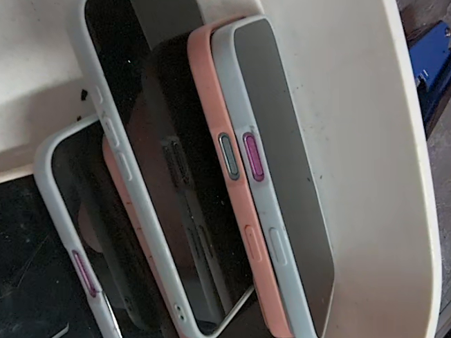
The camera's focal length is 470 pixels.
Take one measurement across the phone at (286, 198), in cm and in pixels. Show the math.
Actual size: about 15.2 cm
Opposite edges: (237, 21), (324, 335)
Size in pixels = sqrt((324 - 237)^2 + (335 - 21)^2) = 326 px
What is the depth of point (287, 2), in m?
0.24
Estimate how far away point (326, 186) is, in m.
0.28
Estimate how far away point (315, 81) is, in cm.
25.3
